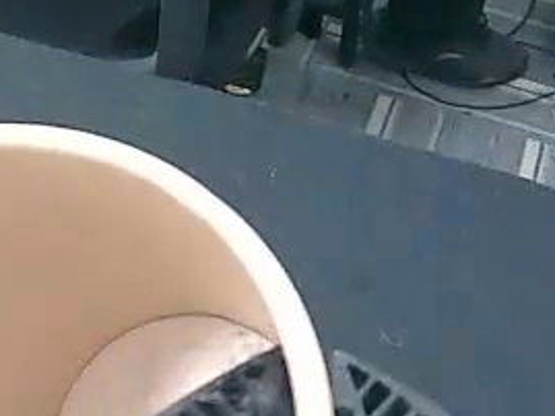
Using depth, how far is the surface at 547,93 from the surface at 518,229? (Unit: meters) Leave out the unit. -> 0.975
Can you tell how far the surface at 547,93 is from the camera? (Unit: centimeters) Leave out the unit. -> 134.2
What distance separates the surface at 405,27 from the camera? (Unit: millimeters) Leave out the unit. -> 1311
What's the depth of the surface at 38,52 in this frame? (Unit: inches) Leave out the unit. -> 18.8
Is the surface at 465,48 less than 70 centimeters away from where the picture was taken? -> no
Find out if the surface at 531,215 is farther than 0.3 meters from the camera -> yes
